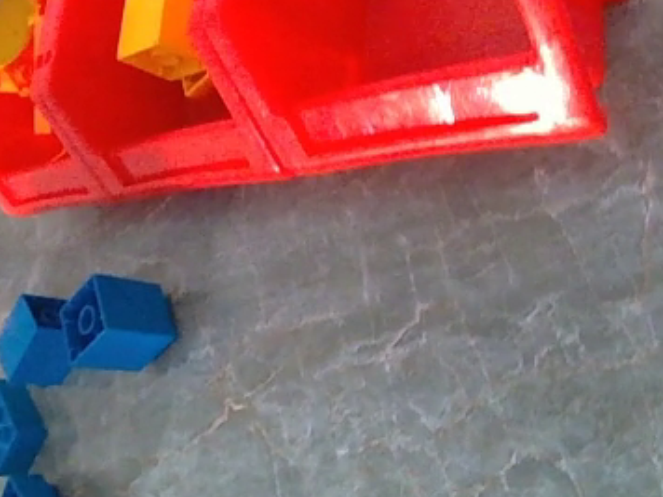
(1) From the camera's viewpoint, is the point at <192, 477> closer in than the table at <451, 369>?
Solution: no
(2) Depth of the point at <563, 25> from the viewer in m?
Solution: 0.185 m
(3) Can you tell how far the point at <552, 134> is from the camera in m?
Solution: 0.210 m
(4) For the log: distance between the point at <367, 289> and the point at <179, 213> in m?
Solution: 0.132 m
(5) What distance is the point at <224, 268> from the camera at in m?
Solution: 0.340 m
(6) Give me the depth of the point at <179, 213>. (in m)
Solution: 0.371 m
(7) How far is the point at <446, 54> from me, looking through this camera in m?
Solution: 0.273 m
